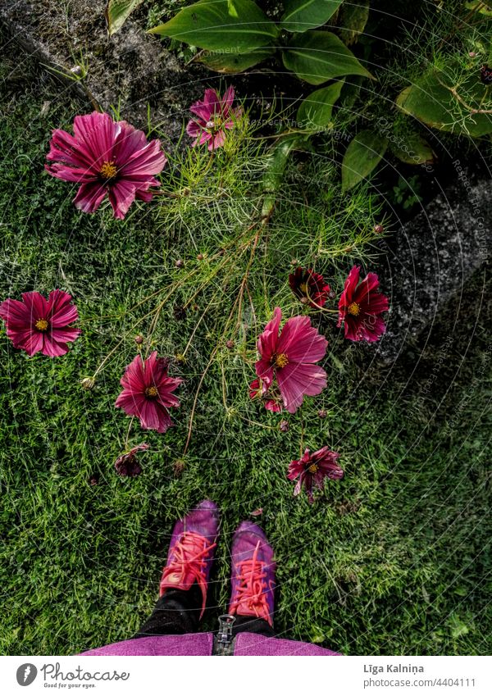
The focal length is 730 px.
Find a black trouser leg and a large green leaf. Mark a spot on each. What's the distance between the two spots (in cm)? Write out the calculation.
Black trouser leg: pixel (174, 613), depth ≈ 146.4 cm
Large green leaf: pixel (321, 57), depth ≈ 124.6 cm
Gap in the image plane ≈ 106.1 cm
Depth gap = 146.4 - 124.6 = 21.8 cm
Straight-line distance = sqrt(gap in the image plane^2 + depth gap^2) = sqrt(106.1^2 + 21.8^2) = 108.3 cm
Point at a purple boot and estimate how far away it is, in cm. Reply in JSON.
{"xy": [192, 550], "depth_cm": 150.7}
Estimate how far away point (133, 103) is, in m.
1.45
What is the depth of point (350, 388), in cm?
150.6
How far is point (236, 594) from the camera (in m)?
1.51
